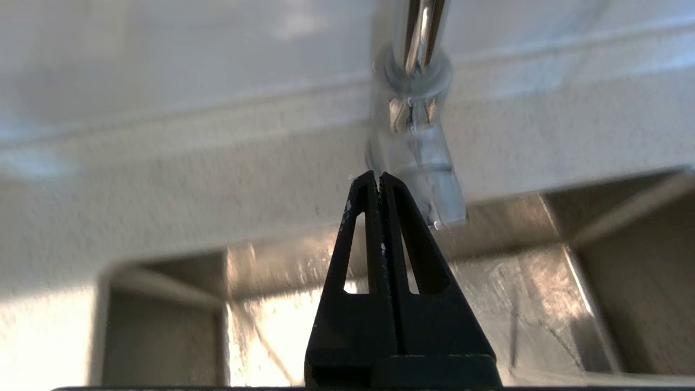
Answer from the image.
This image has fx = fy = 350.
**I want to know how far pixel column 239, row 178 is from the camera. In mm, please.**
315 millimetres

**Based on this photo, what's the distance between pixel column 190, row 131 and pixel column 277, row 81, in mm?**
93 millimetres

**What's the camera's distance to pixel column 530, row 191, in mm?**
288 millimetres

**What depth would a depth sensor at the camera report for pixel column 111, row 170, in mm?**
327 millimetres

